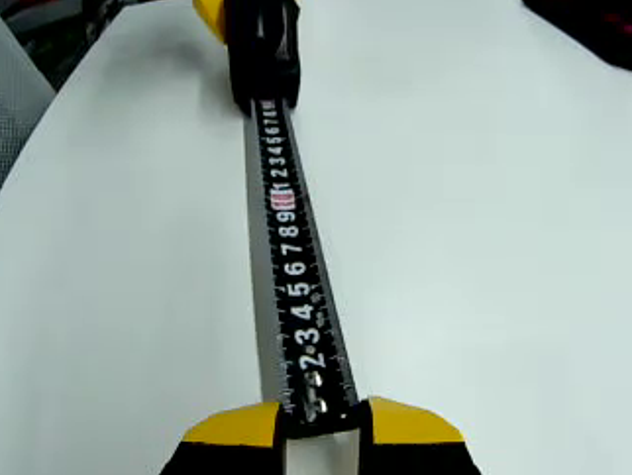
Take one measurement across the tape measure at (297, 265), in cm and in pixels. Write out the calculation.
True size ≈ 2.9 cm
Endpoints: (254, 276), (323, 259)
Size in the image = √((323 - 254)² + (276 - 259)²) = 71 px
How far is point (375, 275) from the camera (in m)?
0.171
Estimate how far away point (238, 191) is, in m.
0.214
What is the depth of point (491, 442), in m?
0.117
